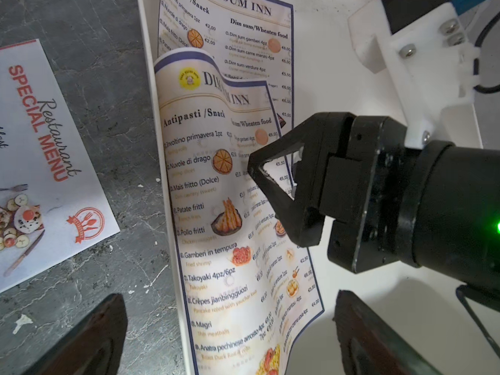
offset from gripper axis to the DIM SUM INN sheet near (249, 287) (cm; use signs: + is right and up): 1.2, -5.1
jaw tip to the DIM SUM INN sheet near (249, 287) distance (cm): 7.3
